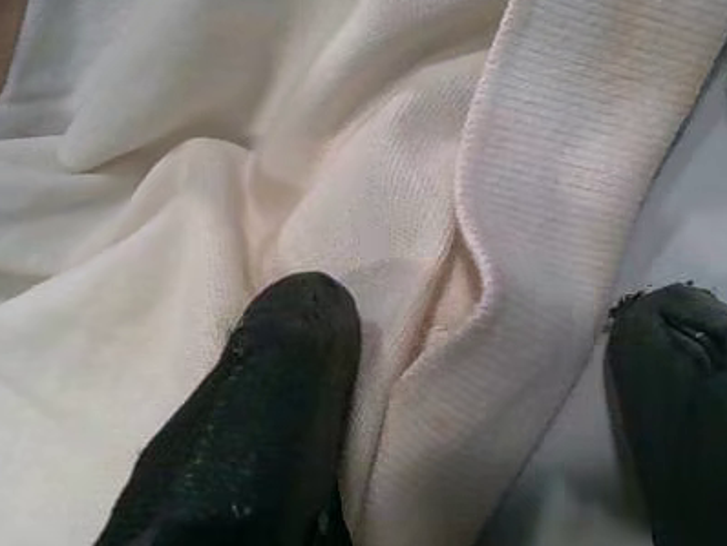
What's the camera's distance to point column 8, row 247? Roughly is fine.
Around 0.16 meters
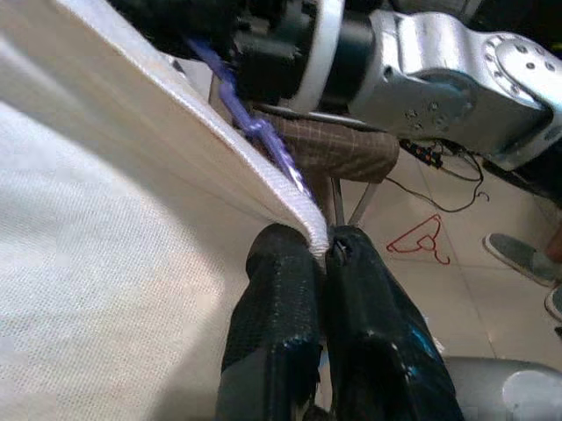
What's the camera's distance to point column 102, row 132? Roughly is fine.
Around 0.11 meters
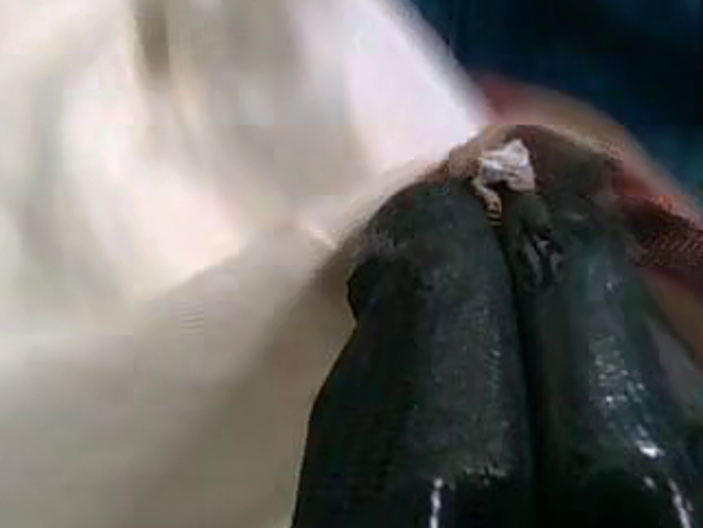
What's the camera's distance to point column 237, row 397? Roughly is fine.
Around 0.10 meters
